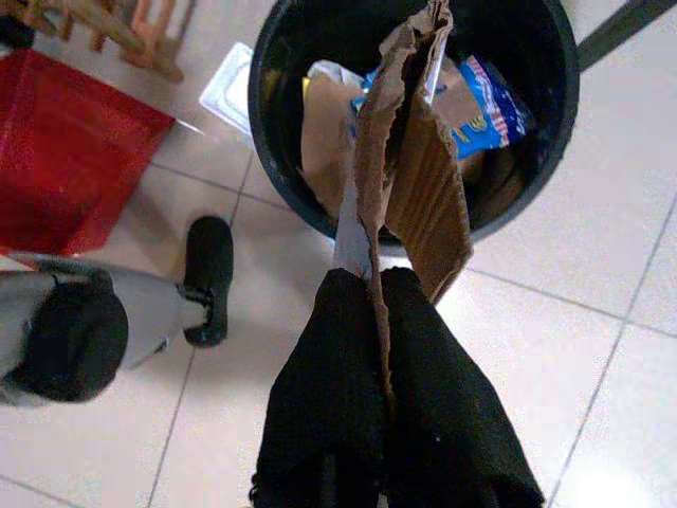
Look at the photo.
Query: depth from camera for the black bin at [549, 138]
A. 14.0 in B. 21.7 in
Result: A
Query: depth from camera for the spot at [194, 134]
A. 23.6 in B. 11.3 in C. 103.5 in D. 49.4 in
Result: A
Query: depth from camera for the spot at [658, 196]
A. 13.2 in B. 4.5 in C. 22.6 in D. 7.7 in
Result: C
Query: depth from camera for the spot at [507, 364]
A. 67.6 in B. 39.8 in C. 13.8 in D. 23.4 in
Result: D
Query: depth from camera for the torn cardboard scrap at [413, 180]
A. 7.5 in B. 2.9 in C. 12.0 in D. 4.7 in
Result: D
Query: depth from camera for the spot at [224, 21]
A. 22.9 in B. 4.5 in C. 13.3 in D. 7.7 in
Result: A
